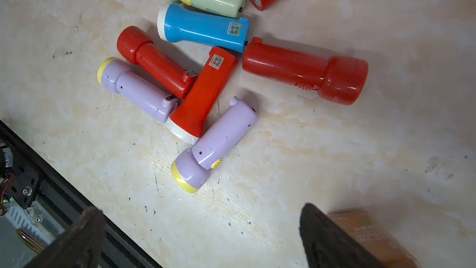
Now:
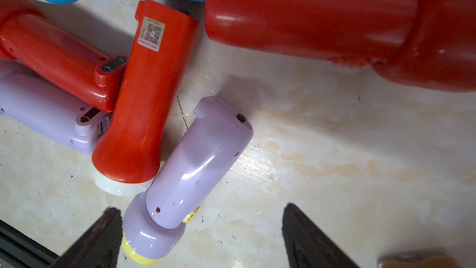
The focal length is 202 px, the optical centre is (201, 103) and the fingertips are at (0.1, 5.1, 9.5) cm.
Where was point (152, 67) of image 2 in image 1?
[212, 76]
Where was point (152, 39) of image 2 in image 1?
[216, 63]
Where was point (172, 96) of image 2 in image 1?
[218, 95]
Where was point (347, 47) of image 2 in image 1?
[303, 79]
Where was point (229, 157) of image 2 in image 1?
[245, 126]
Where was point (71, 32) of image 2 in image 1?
[169, 56]
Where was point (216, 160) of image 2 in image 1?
[238, 126]
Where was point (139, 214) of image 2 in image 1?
[188, 155]
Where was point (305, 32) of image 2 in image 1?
[286, 71]
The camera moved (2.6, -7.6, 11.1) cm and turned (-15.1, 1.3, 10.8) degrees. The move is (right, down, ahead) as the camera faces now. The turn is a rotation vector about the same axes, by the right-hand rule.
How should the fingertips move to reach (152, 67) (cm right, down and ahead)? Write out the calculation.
In image 1: (212, 76)
Lens distortion: small
With the camera's turn undone = (212, 76) rotated by (15.1, -1.3, -10.8) degrees = (197, 17)
Shift in y = 17 − 67 = -50 px
Pixels from centre = 17 − 103 = -86 px
Depth = (focal length × move down − pixels from centre × move ahead) ÷ shift = (202 × (-7.6) − (-86) × 11.1) ÷ (-50) = (-1535.2 − (-954.6)) ÷ (-50) = -580.6 ÷ (-50) = 11.6 cm
Right of the camera ≈ -2.9 cm
Down from the camera ≈ -1.9 cm
From the fingertips = (right, down, depth) − fingertips = (-2.9, -1.9, 11.6) − (0.1, 5.1, 9.5) = (-3.0, -7.0, 2.1) cm
If I closed now, would that point be between the fingertips? no
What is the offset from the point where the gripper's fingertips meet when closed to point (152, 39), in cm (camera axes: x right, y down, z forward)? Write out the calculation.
In image 1: (216, 63)
Lens distortion: small
With the camera's turn undone = (216, 63) rotated by (15.1, -1.3, -10.8) degrees = (199, 2)
Shift in x = 199 − 152 = 47 px
Pixels from centre = 199 − 201 = -2 px
Depth = (focal length × move right − pixels from centre × move ahead) ÷ shift = (202 × 2.6 − (-2) × 11.1) ÷ 47 = (525.2 − (-22.2)) ÷ 47 = 547.4 ÷ 47 = 11.6 cm
Right of the camera ≈ -2.9 cm
Down from the camera ≈ -3.4 cm
From the fingertips = (right, down, depth) − fingertips = (-2.9, -3.4, 11.6) − (0.1, 5.1, 9.5) = (-3.0, -8.5, 2.1) cm
If I closed now, would that point be between the fingertips? no
